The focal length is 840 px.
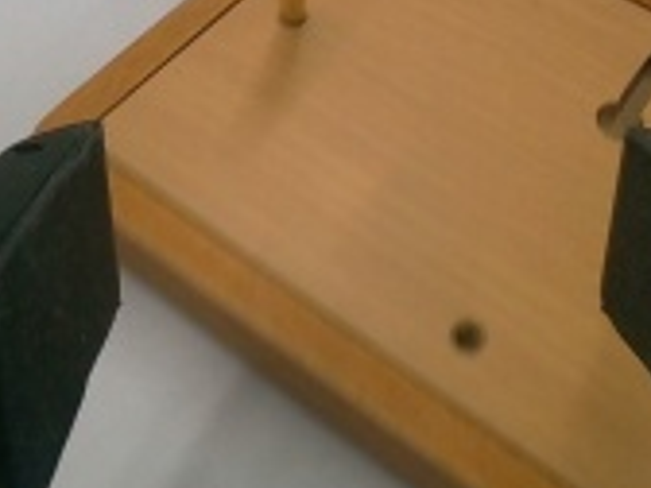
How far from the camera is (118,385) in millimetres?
155

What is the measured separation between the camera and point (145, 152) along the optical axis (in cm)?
15.5

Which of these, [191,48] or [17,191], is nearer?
[17,191]

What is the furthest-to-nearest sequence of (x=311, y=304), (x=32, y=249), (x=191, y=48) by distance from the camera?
(x=191, y=48) > (x=311, y=304) > (x=32, y=249)

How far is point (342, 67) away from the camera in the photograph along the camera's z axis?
16.6 cm

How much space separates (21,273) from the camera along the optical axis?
0.256 ft

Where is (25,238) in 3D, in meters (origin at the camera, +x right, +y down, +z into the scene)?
(-0.028, -0.001, 0.079)

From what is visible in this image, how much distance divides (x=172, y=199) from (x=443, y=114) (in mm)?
54

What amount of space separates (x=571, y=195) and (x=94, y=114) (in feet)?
0.30

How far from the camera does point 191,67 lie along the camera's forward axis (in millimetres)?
165

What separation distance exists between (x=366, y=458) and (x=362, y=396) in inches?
0.90

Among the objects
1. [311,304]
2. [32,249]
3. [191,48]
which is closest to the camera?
[32,249]

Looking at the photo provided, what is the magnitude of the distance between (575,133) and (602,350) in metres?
0.04

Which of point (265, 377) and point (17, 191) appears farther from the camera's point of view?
point (265, 377)

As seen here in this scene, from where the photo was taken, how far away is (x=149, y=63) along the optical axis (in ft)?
0.54

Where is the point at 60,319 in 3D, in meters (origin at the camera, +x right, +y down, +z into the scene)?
(-0.028, 0.008, 0.088)

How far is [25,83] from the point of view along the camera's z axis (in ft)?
0.61

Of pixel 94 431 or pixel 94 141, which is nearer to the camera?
pixel 94 141

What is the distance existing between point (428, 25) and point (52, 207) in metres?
0.11

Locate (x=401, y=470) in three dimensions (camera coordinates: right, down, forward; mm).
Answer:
(13, 39, 146)

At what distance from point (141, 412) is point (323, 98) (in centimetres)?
6.8

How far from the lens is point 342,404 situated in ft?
0.45

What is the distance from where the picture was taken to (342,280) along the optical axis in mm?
142
